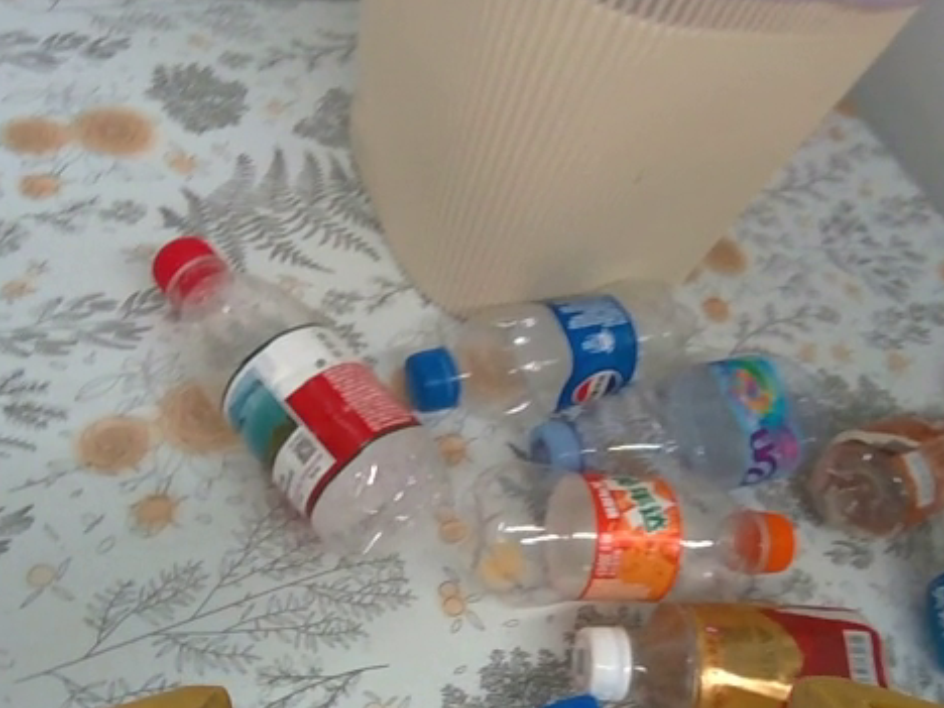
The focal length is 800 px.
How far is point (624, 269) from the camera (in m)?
0.439
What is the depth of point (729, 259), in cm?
55.0
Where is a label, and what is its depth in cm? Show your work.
Pixel: (307, 406)
Edges: (256, 456), (364, 365)
Size in the image = sqrt((364 - 256)^2 + (456 - 365)^2) = 141 px
Real size: about 5.8 cm
Distance = focal length * real size / size in the image = 800 * 5.8 / 141 = 32.9 cm
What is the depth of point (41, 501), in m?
0.330
